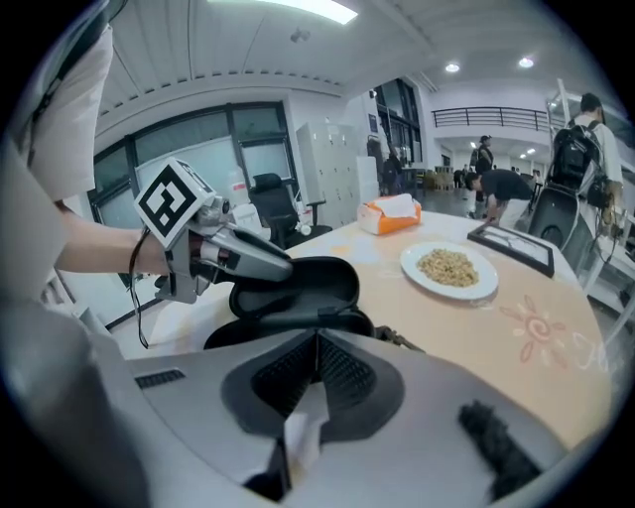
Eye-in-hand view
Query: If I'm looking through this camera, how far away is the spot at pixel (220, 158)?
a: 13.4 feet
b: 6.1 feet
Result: b
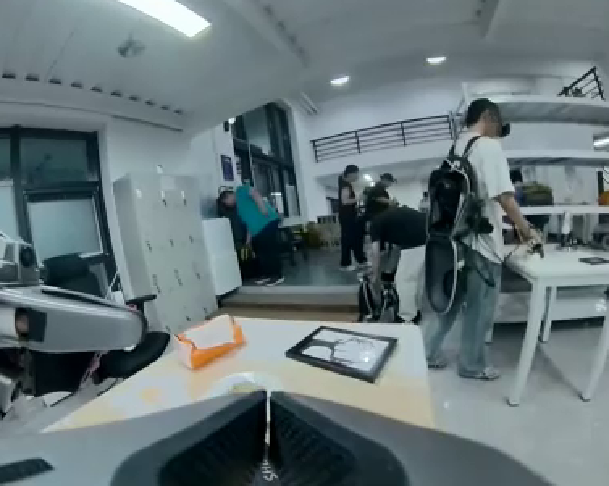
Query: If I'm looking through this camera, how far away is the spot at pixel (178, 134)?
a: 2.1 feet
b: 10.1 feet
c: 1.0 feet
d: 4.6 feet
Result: b
